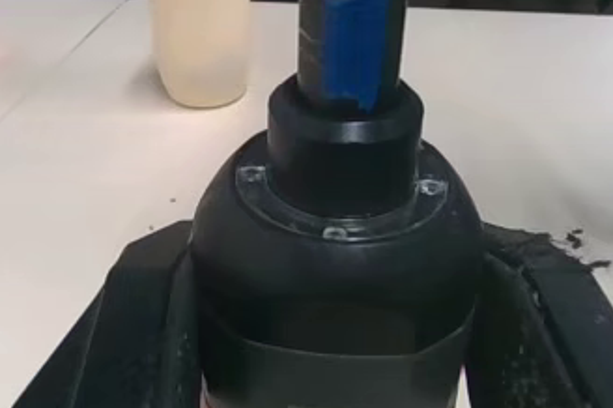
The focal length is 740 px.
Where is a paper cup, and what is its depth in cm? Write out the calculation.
Pixel: (199, 17)
Edges: (150, 22), (251, 22)
Apparent span = 251 - 150 = 101 px
Real span ≈ 5.9 cm
Distance = focal length * real span / apparent span = 740 * 5.9 / 101 = 43.2 cm
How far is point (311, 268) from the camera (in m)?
0.07
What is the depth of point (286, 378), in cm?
7.9
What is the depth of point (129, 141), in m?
0.42
